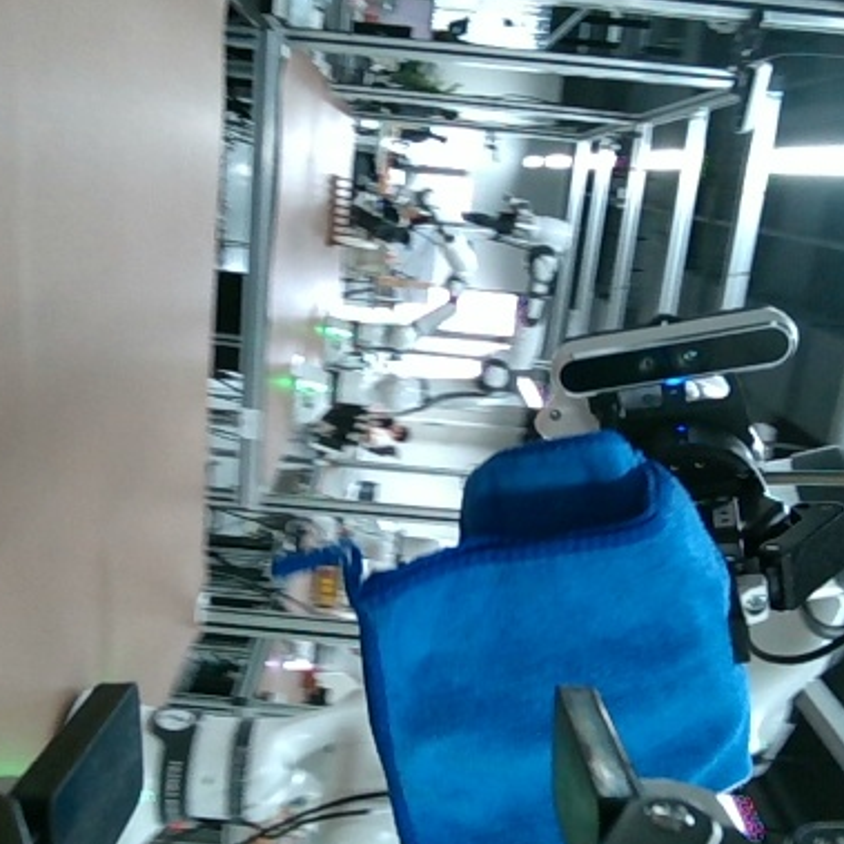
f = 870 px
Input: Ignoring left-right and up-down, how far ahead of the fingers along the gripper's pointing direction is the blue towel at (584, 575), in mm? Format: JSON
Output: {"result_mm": 75}
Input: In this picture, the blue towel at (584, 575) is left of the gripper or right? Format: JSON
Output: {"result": "right"}
